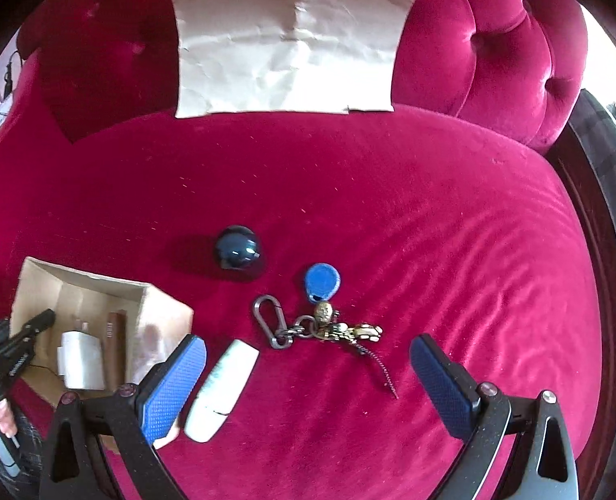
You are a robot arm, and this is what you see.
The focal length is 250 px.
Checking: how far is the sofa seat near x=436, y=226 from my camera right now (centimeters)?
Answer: 21.5 centimeters
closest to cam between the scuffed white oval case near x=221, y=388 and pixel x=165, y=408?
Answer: pixel x=165, y=408
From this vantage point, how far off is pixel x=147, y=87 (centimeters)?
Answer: 28.7 centimeters
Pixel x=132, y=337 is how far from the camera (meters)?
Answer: 0.168 meters
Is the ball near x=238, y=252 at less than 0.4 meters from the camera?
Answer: yes
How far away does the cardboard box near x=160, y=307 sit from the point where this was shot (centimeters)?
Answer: 13.6 centimeters
